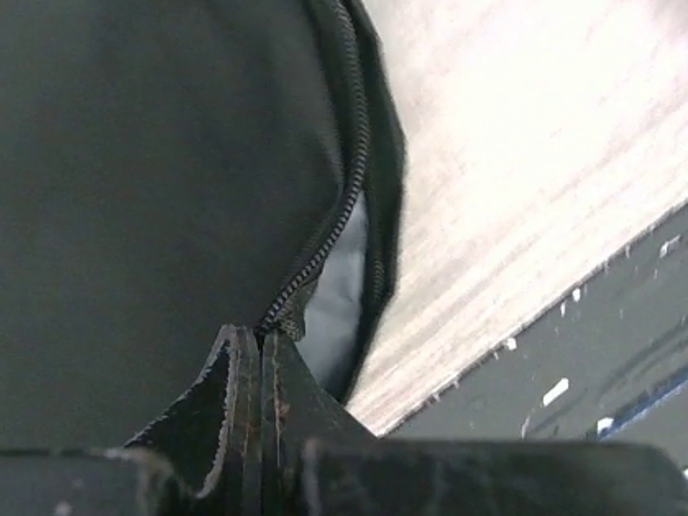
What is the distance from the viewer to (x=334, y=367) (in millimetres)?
250

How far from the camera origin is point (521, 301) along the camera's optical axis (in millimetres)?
256

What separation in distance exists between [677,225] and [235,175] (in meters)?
0.163

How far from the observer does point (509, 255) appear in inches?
9.83

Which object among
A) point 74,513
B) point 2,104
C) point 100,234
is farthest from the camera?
point 100,234

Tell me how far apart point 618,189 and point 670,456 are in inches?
4.67

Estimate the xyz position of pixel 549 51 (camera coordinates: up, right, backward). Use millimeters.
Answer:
(69, 68, -225)

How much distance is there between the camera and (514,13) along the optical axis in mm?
220

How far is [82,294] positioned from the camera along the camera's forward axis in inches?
9.03

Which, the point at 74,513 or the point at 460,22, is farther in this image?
the point at 460,22

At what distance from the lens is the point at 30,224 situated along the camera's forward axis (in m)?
0.217

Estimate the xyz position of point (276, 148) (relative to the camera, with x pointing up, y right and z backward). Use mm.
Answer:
(37, -23, -220)

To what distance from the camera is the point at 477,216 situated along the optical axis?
24.3cm

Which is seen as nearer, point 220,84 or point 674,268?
point 220,84

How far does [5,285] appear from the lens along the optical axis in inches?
8.78

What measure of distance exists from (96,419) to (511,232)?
6.97 inches

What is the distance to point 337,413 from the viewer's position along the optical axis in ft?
0.312

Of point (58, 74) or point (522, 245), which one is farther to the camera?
point (522, 245)

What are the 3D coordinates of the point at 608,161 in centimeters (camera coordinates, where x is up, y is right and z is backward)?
(3.4, 9.3, -23.9)

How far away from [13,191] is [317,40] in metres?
0.115

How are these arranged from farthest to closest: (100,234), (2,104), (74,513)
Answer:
(100,234) → (2,104) → (74,513)

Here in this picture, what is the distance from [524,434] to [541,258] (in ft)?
0.257

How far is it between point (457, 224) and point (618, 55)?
0.077 metres
